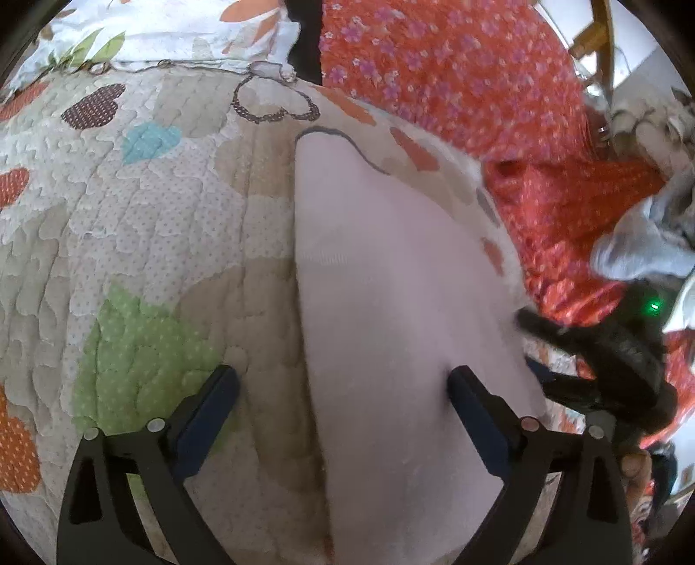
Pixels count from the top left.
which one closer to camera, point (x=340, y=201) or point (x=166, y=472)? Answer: Point (x=166, y=472).
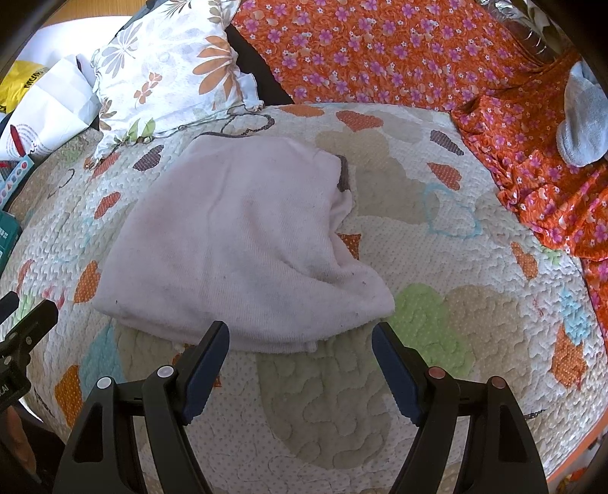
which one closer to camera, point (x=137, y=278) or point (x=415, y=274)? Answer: Point (x=137, y=278).
